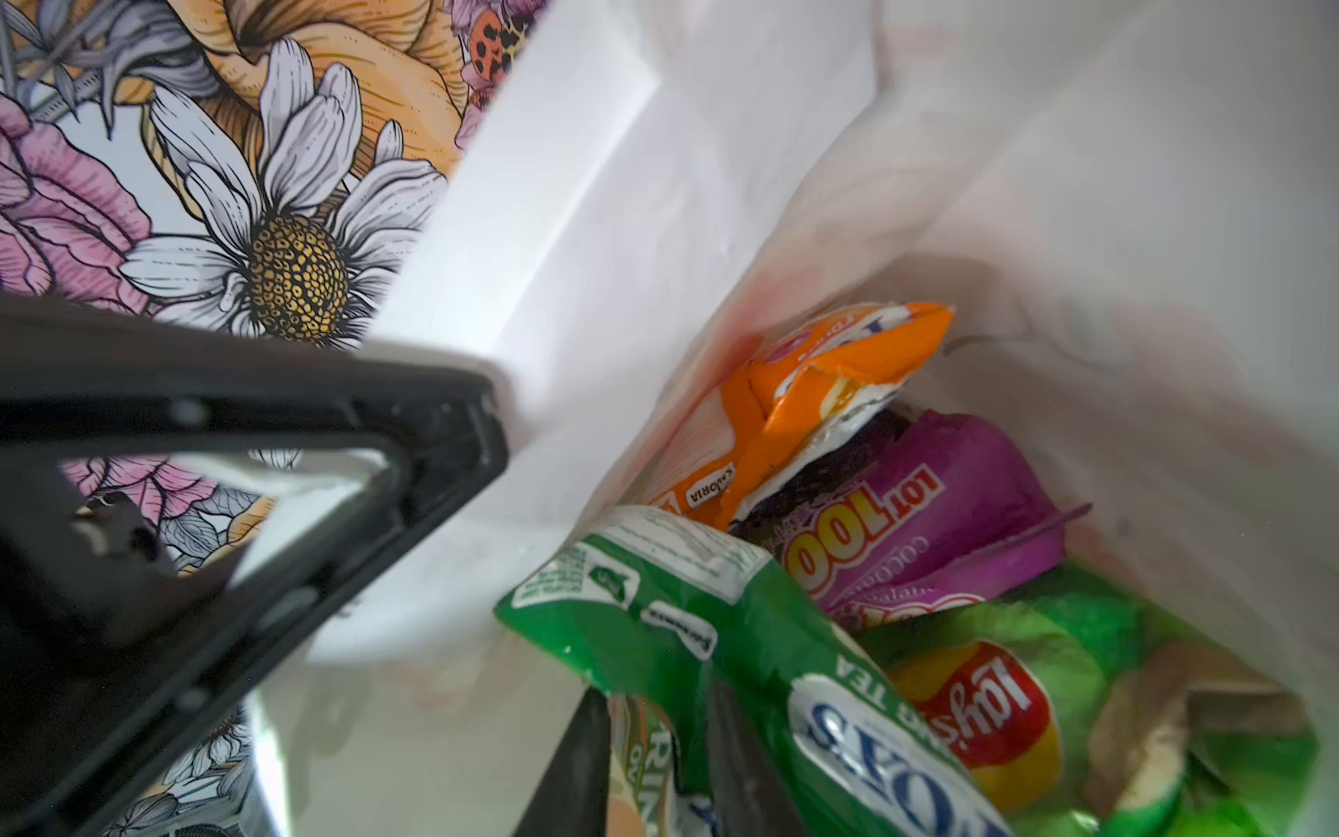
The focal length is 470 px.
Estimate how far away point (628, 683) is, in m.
0.09
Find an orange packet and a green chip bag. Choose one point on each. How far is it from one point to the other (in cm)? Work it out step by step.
Orange packet: at (818, 384), depth ≈ 13.2 cm
Green chip bag: at (1086, 653), depth ≈ 14.6 cm
Gap across the image ≈ 11.7 cm
Depth gap = 14.6 - 13.2 = 1.4 cm
Total distance = √(gap across the image² + depth gap²) = √(11.7² + 1.4²) = 11.8 cm
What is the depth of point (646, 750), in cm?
8.4
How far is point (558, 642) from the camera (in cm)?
9.1
